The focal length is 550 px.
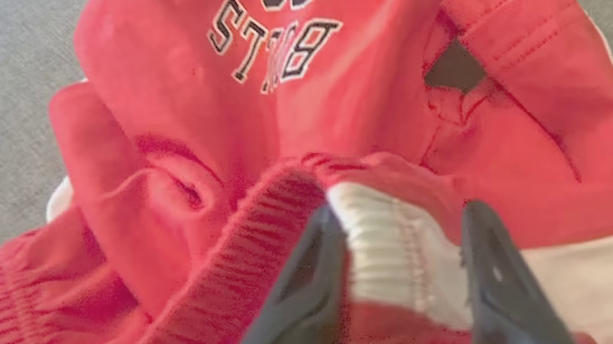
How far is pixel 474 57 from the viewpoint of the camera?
175 millimetres

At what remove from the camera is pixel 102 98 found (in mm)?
176

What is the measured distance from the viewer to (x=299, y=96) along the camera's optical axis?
0.164 meters

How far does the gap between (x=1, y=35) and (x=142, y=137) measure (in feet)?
0.412

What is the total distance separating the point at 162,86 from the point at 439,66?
0.087 metres

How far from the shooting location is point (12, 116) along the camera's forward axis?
0.225m

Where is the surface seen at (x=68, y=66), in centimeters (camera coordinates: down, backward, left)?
(-4.3, -23.5, 9.5)

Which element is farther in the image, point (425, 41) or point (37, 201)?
point (37, 201)

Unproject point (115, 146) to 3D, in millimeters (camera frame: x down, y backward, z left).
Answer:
(-8, -169, 54)

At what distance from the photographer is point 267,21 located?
184 mm

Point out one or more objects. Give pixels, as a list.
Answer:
- ribbed waistband (178, 326)

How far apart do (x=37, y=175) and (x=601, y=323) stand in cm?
18.8

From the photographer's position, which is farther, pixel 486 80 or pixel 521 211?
pixel 486 80

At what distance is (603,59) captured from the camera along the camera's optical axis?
0.157 m

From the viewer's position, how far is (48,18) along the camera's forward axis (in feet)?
0.825

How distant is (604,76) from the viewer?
0.154m

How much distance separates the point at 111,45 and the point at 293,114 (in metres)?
0.063

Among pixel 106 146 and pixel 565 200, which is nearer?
pixel 565 200
